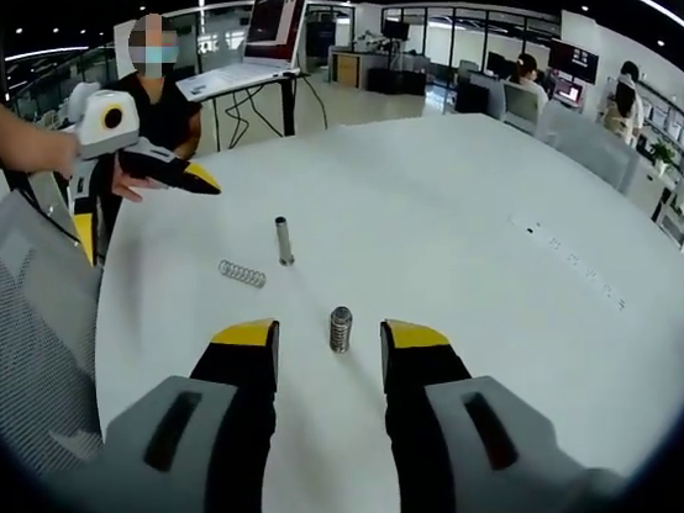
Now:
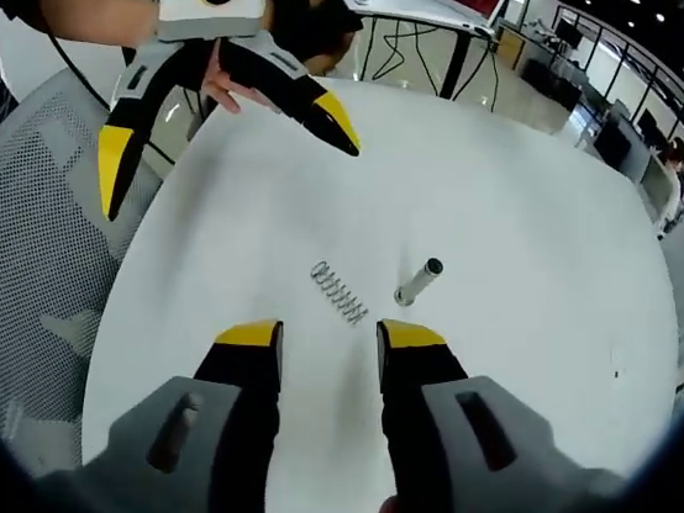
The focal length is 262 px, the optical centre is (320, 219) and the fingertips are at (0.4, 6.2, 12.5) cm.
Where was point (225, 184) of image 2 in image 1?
[152, 256]
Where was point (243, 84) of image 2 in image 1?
[139, 177]
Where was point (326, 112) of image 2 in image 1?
[194, 175]
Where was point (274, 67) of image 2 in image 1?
[155, 158]
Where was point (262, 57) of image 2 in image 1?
[146, 155]
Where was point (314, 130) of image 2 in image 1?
[190, 189]
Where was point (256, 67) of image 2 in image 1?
[145, 163]
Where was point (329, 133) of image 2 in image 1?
[199, 187]
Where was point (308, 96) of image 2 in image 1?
[180, 170]
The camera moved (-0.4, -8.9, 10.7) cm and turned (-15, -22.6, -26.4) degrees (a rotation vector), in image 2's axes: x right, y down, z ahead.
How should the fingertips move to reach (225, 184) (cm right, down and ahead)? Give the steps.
Same point in image 1: (152, 256)
Lens distortion: too large to triangulate
Depth by eye ≈ 25.3 cm
Right of the camera ≈ -9.7 cm
Down from the camera ≈ -3.6 cm
From the fingertips = (right, down, depth) - fingertips = (-9.7, -3.6, 25.3) - (0.4, 6.2, 12.5) = (-10.1, -9.8, 12.8) cm
If I closed now, would that point be between the fingertips? no
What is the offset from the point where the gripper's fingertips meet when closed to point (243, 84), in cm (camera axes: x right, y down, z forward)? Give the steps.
Same point in image 1: (139, 177)
Lens distortion: too large to triangulate
Depth by eye ≈ 17.2 cm
Right of the camera ≈ -5.7 cm
Down from the camera ≈ -10.1 cm
From the fingertips = (right, down, depth) - fingertips = (-5.7, -10.1, 17.2) - (0.4, 6.2, 12.5) = (-6.1, -16.3, 4.7) cm
If I closed now, would that point be between the fingertips? no
